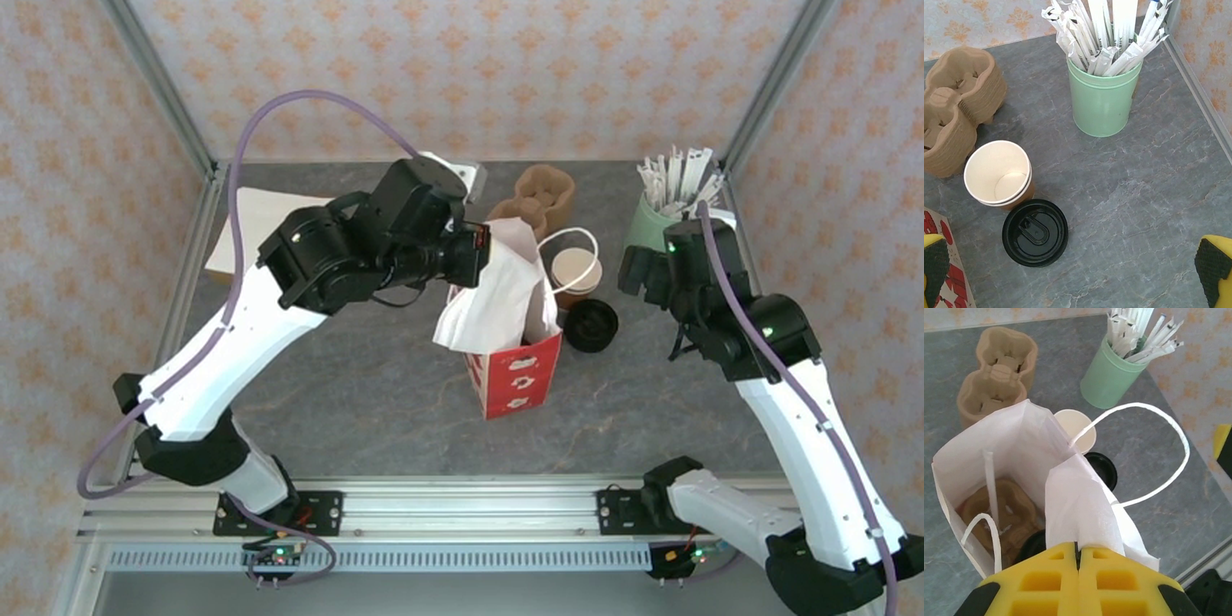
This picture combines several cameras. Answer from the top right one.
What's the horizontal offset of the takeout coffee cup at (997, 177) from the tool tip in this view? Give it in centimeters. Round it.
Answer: left by 12 cm
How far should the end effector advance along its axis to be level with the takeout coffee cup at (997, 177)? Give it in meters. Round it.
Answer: around 0.28 m
